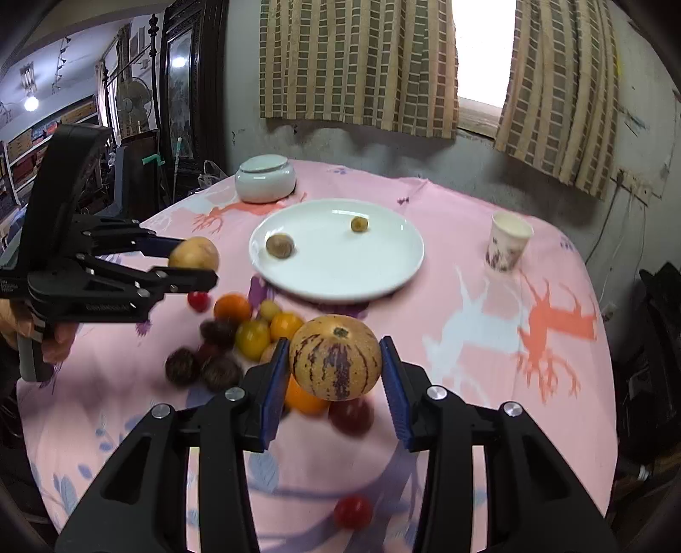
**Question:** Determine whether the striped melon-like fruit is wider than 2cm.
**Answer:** yes

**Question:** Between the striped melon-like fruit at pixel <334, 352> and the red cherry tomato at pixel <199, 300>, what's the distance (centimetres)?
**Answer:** The Euclidean distance from the striped melon-like fruit at pixel <334, 352> to the red cherry tomato at pixel <199, 300> measures 26.5cm.

